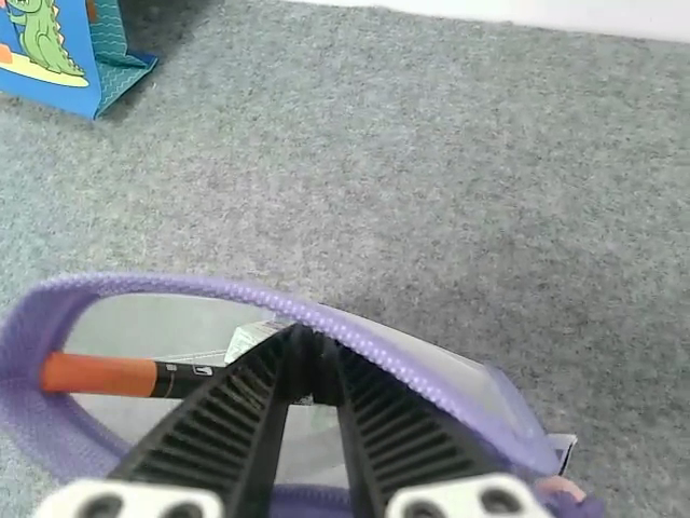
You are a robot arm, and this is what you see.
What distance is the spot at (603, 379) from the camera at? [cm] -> Depth: 26.2 centimetres.
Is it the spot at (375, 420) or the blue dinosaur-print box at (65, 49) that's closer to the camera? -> The spot at (375, 420).
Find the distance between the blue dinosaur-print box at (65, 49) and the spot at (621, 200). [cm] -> 44.0 centimetres
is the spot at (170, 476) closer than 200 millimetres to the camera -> Yes
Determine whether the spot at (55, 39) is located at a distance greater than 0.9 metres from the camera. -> No
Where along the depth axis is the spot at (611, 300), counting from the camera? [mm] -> 277 millimetres.
